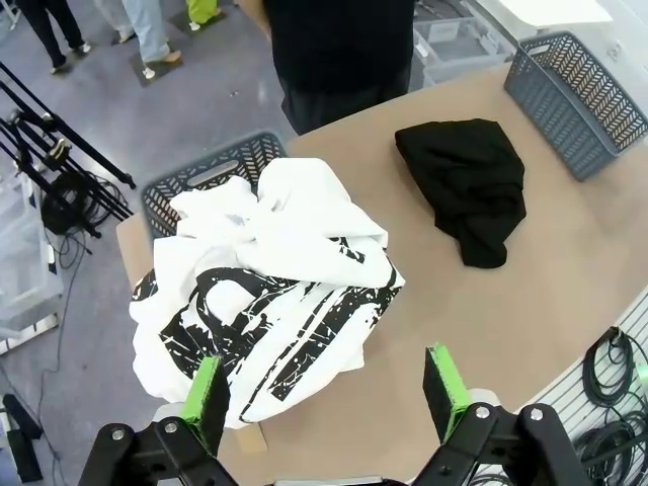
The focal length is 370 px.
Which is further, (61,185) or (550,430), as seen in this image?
(61,185)

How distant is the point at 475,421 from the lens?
87 mm

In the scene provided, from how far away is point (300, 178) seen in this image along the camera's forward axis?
1.388 ft

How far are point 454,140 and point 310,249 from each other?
382 mm

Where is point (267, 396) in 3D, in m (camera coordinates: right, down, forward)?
(-0.059, 0.163, 0.369)

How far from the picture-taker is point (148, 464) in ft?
0.27

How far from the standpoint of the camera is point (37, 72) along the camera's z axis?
1.99m

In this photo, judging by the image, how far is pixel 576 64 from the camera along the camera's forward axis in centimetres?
64.1

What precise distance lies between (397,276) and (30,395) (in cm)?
191.0

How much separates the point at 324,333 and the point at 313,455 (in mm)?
253

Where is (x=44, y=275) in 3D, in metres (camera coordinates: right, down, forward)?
(-1.270, 0.144, 1.324)

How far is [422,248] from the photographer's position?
0.58 m

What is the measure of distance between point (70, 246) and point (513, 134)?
6.178 ft

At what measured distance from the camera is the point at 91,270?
58.65 inches

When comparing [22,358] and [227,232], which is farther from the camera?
[22,358]

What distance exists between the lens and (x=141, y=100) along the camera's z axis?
180.5 centimetres

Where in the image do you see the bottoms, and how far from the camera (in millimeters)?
(468, 186), 548 millimeters

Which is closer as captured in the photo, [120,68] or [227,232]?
[227,232]
